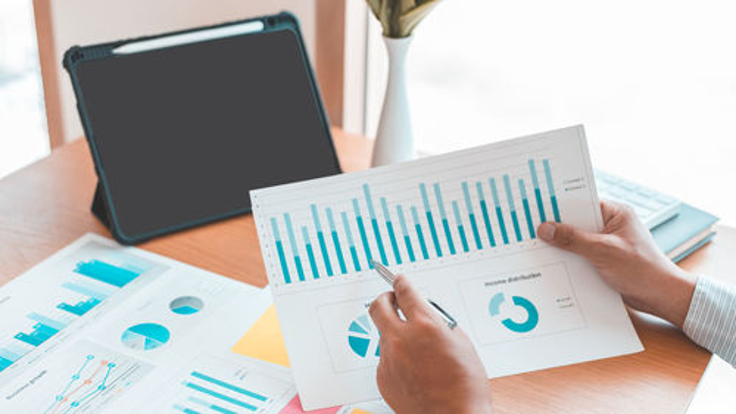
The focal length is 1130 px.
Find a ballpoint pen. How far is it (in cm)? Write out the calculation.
Position in the image: (433, 304)
Opposite edges: (371, 262), (457, 324)
Size in pixels = √((457 − 371)² + (324 − 262)²) = 106 px
True size ≈ 9.0 cm
Depth = focal length × true size / size in pixels = 1130 × 9.0 / 106 = 95.9 cm
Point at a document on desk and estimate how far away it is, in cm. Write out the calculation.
Position in the image: (445, 260)
Opposite edges: (268, 274), (601, 227)
Size in pixels = √((601 − 268)² + (274 − 227)²) = 336 px
True size ≈ 29.6 cm
Depth = focal length × true size / size in pixels = 1130 × 29.6 / 336 = 99.5 cm
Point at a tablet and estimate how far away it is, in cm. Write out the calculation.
Position in the image: (199, 123)
Opposite edges: (93, 152), (317, 90)
Size in pixels = √((317 − 93)² + (152 − 90)²) = 232 px
True size ≈ 23.6 cm
Depth = focal length × true size / size in pixels = 1130 × 23.6 / 232 = 114.9 cm
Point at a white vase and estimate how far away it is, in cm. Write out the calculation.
Position in the image: (395, 109)
Opposite edges: (392, 162), (399, 39)
Size in pixels = √((399 − 392)² + (162 − 39)²) = 123 px
True size ≈ 12.9 cm
Depth = focal length × true size / size in pixels = 1130 × 12.9 / 123 = 118.5 cm
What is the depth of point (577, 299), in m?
1.009
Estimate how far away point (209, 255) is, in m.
1.109
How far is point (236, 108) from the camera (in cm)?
117.1
